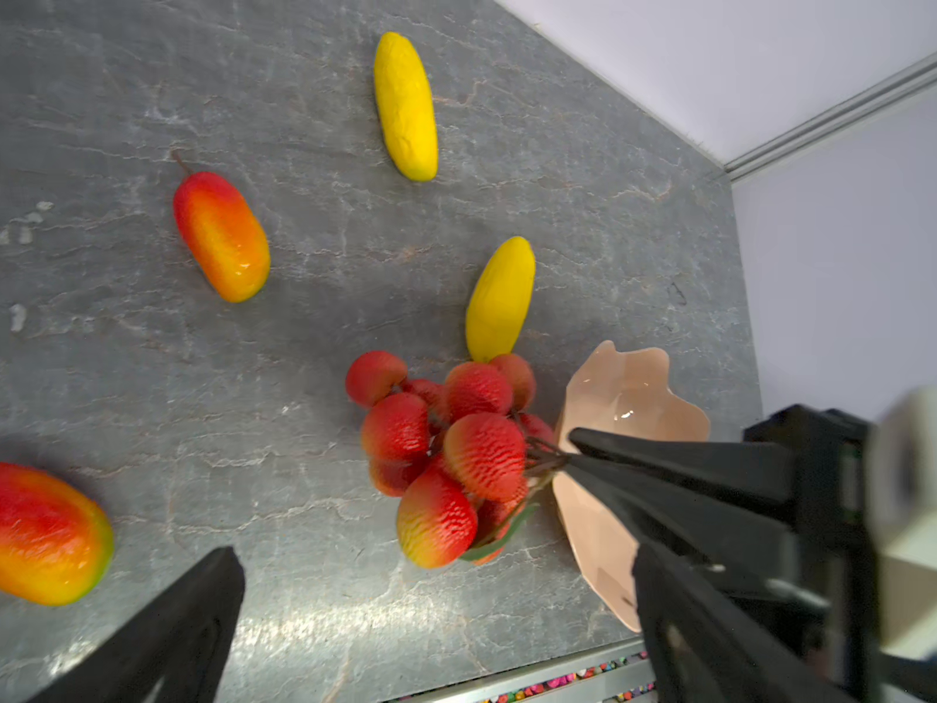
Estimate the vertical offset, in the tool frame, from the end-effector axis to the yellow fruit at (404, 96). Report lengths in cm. 11.5 cm up
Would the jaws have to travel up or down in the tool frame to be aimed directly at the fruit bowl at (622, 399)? down
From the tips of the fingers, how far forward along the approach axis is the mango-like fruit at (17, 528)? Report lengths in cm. approximately 7.5 cm
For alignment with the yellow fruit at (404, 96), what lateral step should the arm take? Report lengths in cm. 1.6 cm to the left
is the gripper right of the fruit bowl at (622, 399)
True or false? false
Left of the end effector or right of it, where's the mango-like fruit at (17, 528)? left
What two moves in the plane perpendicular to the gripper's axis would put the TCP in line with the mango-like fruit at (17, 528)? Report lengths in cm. 19.7 cm to the left, 7.2 cm down
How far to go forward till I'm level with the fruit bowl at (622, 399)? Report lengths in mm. approximately 320 mm
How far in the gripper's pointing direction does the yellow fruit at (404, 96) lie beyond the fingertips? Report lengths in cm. approximately 34.9 cm
